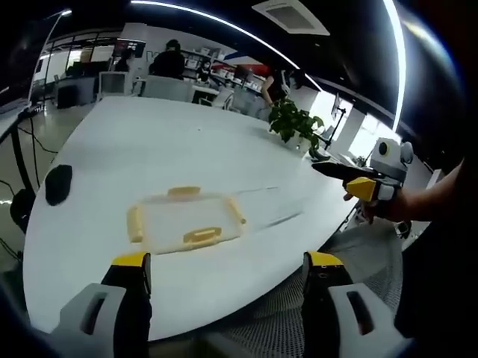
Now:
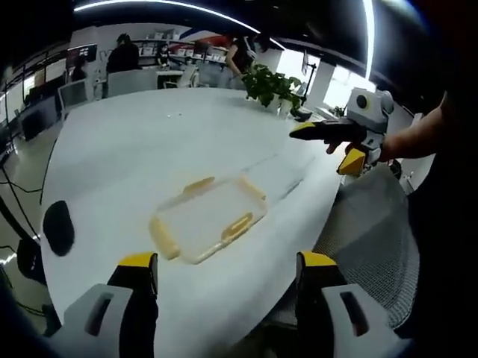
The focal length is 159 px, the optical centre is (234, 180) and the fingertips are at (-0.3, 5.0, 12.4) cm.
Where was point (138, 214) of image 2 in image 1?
[124, 199]
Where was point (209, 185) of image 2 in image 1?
[195, 195]
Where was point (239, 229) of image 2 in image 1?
[203, 238]
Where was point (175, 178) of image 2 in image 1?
[170, 180]
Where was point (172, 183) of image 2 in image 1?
[165, 183]
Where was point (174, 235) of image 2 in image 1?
[144, 224]
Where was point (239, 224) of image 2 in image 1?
[204, 234]
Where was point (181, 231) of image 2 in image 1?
[153, 224]
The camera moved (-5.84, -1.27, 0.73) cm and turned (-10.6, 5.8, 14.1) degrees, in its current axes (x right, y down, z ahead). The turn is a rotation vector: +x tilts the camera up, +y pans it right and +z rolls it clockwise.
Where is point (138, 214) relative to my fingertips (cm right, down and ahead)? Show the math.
Same point in image 1: (124, 199)
Lens distortion: too large to triangulate
Depth ≈ 21.3 cm
Right of the camera ≈ -15.1 cm
Down from the camera ≈ 5.3 cm
Offset = (right, down, depth) - fingertips = (-15.1, 5.3, 21.3) - (-0.3, 5.0, 12.4) = (-14.8, 0.3, 8.9) cm
Between the fingers? no
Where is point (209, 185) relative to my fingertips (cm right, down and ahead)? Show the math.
Same point in image 1: (195, 195)
Lens distortion: small
With the camera's turn undone = (195, 195) rotated by (10.6, -5.8, -14.1) degrees = (179, 177)
Disparity in x = 179 - 209 = -30 px
Pixels from centre = 179 - 234 = -55 px
Depth = (focal length * move right - pixels from centre * move ahead) / disparity = (159 * (-5.84) - (-55) * 0.73) / (-30) = (-928.56 - (-40.15)) / (-30) = -888.41 / (-30) = 29.6 cm
Right of the camera = (x - centre x) * depth / focal length = (209 - 234) * 29.6 / 159 = -4.7 cm
Down from the camera = (y - centre y) * depth / focal length = (185 - 180) * 29.6 / 159 = 0.9 cm
Offset = (right, down, depth) - fingertips = (-4.7, 0.9, 29.6) - (-0.3, 5.0, 12.4) = (-4.4, -4.1, 17.2) cm
Between the fingers? no
